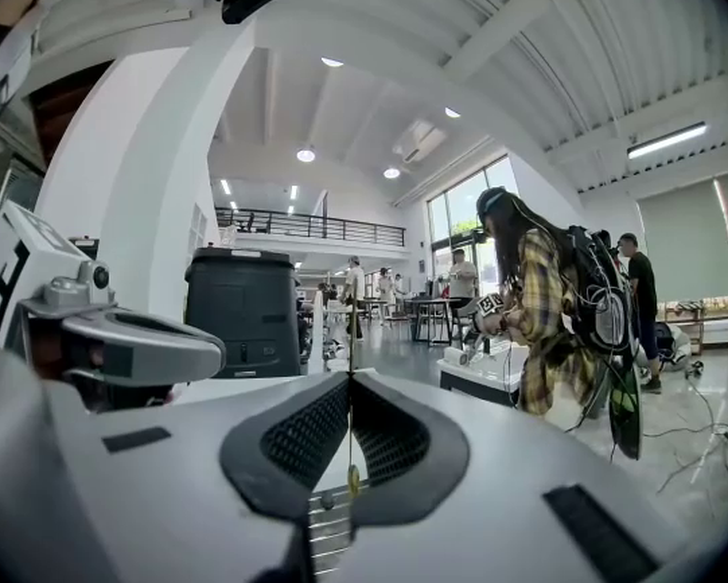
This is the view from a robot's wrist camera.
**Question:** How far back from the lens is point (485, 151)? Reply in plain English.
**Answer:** Estimated at 4.08m.

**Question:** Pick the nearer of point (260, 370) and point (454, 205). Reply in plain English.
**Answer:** Looks like point (260, 370).

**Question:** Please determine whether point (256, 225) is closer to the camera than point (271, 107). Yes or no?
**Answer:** no

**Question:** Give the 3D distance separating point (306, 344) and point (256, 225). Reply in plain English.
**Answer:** That's roughly 4.65m.

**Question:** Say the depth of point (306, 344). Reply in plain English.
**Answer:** 2.92m, roughly.

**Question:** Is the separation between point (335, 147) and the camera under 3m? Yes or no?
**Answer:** no

